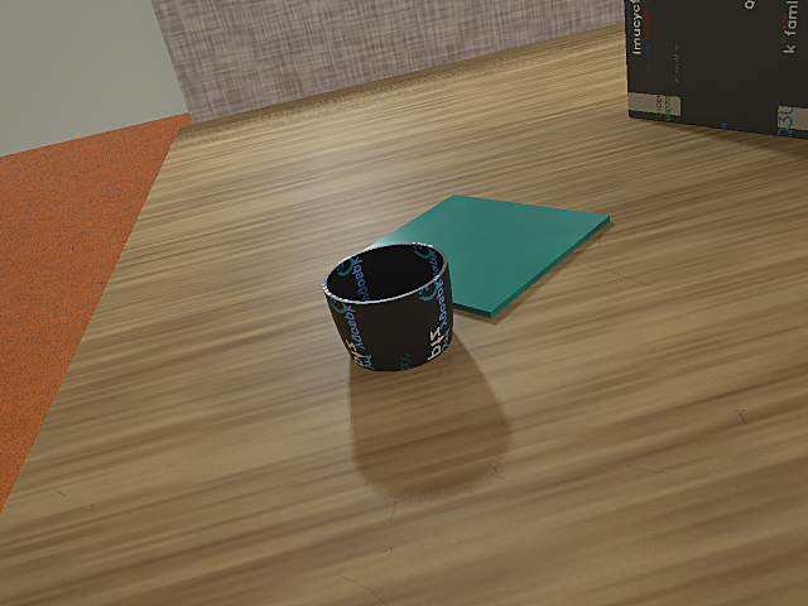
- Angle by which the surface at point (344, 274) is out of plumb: 1 degree
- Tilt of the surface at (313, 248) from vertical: 90 degrees
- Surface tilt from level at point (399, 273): 86 degrees
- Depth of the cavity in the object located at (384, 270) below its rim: 0.9 inches
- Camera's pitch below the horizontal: 28 degrees
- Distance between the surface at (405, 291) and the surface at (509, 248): 2.0 inches
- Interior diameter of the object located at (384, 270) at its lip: 1.4 inches
